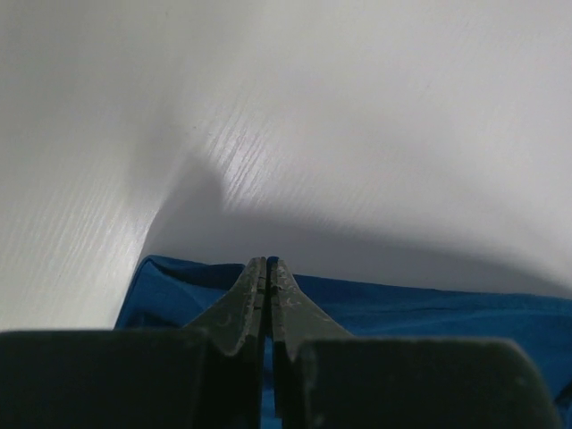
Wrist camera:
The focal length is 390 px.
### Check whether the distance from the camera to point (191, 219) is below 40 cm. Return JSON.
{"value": true}

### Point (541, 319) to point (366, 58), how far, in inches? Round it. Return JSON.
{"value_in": 10}

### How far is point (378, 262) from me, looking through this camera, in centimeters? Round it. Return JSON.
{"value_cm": 25}

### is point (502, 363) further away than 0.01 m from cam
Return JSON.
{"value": true}

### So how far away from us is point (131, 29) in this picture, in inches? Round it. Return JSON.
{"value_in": 7}

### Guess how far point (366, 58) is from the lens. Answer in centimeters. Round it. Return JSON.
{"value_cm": 21}

